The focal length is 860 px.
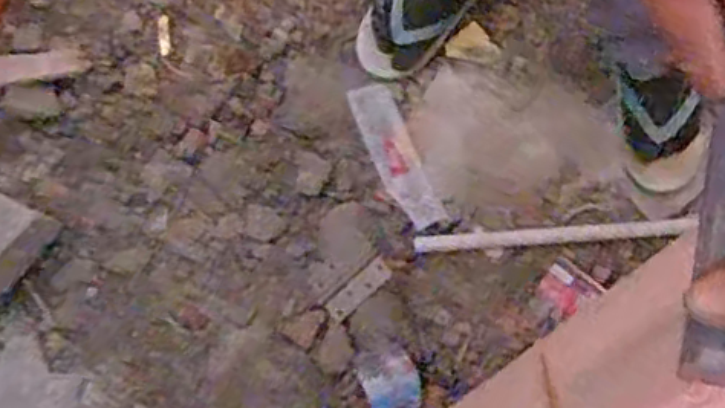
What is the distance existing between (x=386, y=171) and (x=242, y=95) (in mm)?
219

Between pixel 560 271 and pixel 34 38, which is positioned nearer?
pixel 560 271

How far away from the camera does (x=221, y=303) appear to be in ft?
3.508

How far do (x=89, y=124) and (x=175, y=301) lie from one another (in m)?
0.265

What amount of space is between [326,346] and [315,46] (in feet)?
1.259

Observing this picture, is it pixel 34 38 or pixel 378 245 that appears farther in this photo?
pixel 34 38

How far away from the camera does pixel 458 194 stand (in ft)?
3.499

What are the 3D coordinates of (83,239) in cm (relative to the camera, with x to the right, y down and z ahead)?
(-33.8, 4.0, 108.8)

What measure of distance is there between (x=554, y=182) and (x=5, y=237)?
0.659 meters

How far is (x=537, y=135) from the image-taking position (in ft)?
3.484

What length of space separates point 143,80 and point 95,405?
409mm

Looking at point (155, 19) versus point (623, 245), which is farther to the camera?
point (155, 19)

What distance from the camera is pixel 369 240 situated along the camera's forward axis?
3.454 ft

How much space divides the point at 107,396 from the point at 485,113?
1.857 ft

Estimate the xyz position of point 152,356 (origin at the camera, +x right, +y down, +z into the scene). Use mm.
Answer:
(-248, 179, 1067)

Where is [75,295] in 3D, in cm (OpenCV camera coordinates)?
(-34.2, 10.8, 107.8)

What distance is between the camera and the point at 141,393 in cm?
106.1

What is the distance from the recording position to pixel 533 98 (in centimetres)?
106.6

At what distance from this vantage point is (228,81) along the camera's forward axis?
1.136 m

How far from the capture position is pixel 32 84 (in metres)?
1.156

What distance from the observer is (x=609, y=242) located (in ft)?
3.350
